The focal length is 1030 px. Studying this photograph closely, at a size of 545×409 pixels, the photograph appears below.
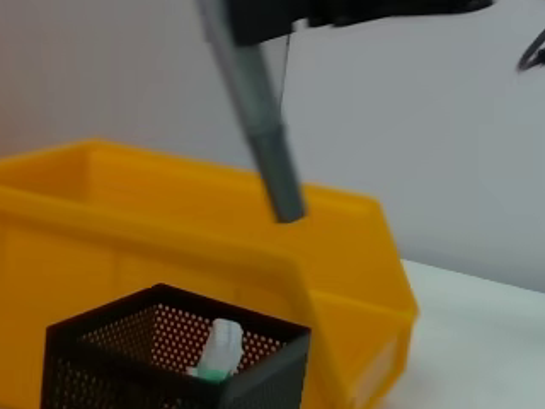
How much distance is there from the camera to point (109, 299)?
49.8 centimetres

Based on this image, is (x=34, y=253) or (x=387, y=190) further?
(x=387, y=190)

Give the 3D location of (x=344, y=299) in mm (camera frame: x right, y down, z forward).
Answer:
(41, 54, 585)

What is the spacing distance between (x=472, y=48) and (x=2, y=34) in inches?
17.04

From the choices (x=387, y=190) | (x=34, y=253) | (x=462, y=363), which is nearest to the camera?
(x=34, y=253)

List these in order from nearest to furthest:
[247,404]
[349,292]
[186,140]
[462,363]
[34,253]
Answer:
1. [247,404]
2. [34,253]
3. [349,292]
4. [462,363]
5. [186,140]

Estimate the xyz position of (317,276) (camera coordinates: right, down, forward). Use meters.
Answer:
(0.026, 0.041, 0.591)

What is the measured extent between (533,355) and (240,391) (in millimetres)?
404

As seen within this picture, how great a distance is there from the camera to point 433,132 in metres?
0.912

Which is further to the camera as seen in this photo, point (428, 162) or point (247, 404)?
point (428, 162)

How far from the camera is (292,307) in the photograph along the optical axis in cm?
46.1

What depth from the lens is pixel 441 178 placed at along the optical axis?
0.917m

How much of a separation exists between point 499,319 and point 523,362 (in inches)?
3.34

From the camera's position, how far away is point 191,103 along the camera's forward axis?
81.0cm

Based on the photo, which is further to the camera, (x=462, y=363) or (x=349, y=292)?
(x=462, y=363)

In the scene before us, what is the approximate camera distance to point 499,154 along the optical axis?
0.893 m

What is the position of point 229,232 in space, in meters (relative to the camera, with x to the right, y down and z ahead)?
(-0.025, 0.016, 0.605)

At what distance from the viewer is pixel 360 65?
92.7 centimetres

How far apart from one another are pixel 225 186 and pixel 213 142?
26.1cm

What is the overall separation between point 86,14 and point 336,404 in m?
0.316

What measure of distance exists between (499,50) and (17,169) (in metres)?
0.465

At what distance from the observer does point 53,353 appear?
0.365 metres

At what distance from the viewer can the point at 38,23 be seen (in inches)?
24.36
